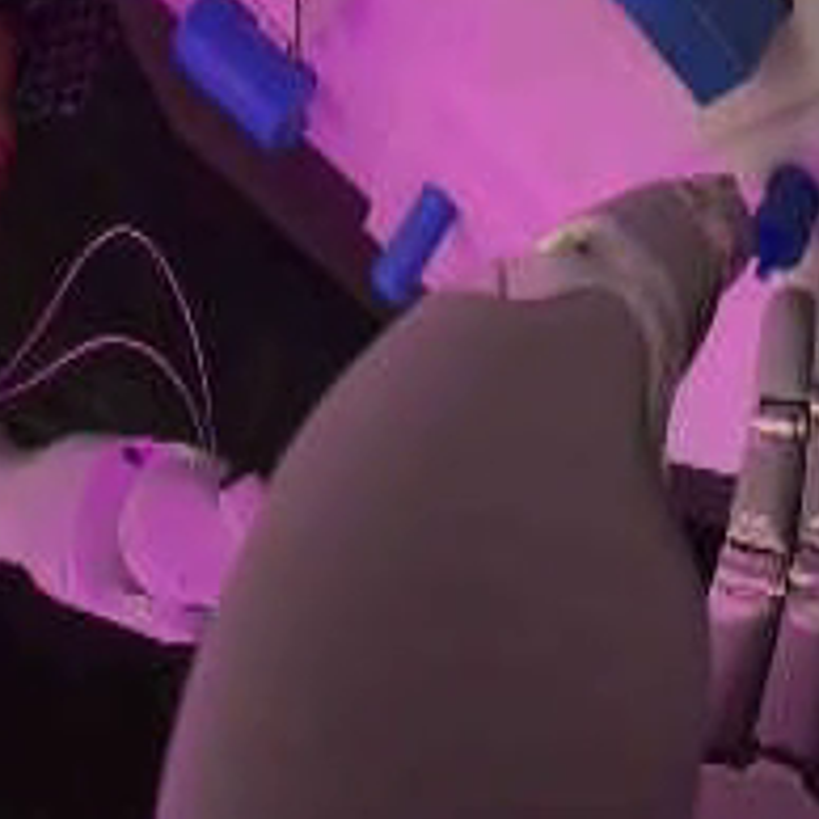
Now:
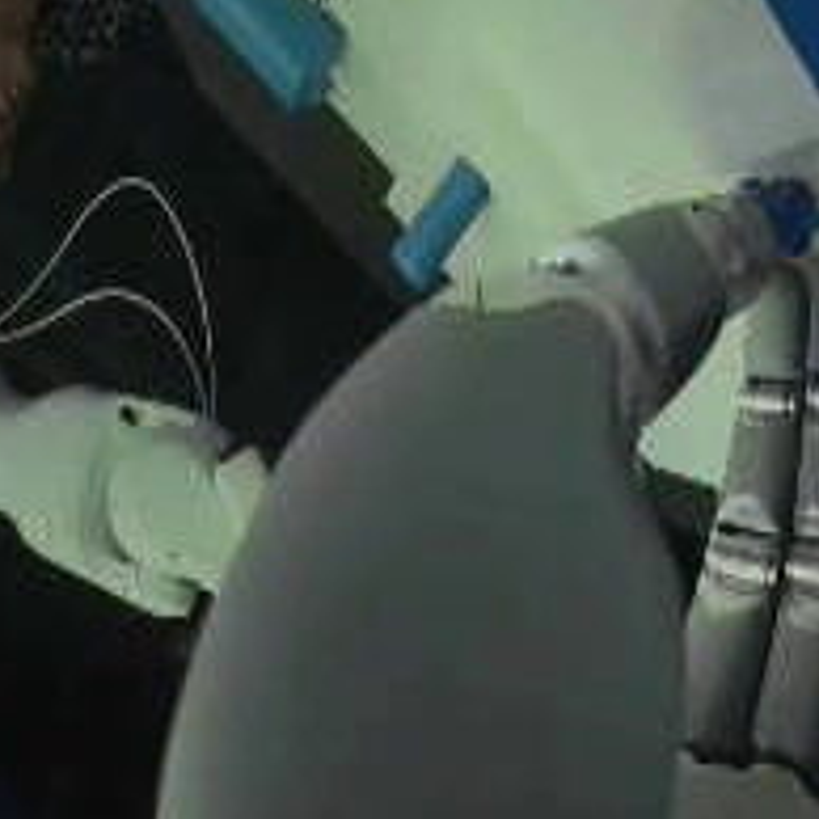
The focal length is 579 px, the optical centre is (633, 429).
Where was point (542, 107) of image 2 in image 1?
[496, 132]
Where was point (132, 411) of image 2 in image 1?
[136, 451]
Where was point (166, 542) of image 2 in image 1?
[177, 572]
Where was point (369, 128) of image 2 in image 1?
[345, 161]
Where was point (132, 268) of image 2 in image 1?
[127, 314]
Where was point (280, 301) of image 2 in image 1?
[271, 334]
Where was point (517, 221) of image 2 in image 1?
[487, 233]
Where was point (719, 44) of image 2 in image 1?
[633, 66]
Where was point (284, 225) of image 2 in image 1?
[271, 260]
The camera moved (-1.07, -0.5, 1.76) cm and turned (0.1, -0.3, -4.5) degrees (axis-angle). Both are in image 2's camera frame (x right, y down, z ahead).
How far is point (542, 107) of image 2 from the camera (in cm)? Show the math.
In image 1: (496, 132)
Lens distortion: too large to triangulate
Depth by eye ≈ 15.2 cm
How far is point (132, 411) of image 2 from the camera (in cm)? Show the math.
In image 1: (136, 451)
Lens distortion: too large to triangulate
Depth by eye ≈ 30.5 cm
